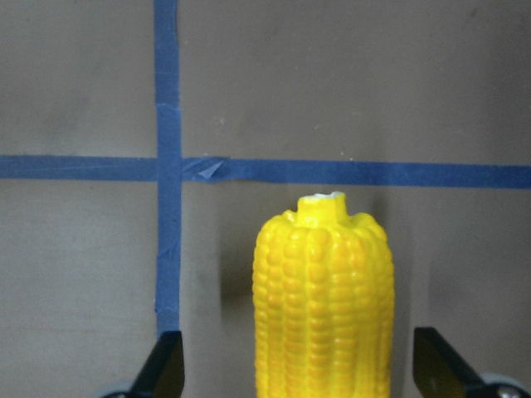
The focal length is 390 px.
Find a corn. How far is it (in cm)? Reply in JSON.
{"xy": [323, 289], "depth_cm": 12.4}
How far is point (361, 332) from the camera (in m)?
0.125
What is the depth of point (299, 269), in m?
0.126
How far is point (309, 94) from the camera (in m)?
0.157
